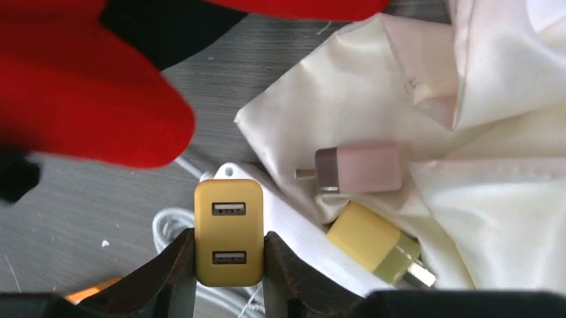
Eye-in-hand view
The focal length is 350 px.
Which border of the frame, left or right, lies furthest from the white cloth seen at (461, 91)?
=> left
Compared with panning right, does panning the camera left carry less or more chance of the white cloth seen at (461, 91) blocking the middle of the view?
=> less
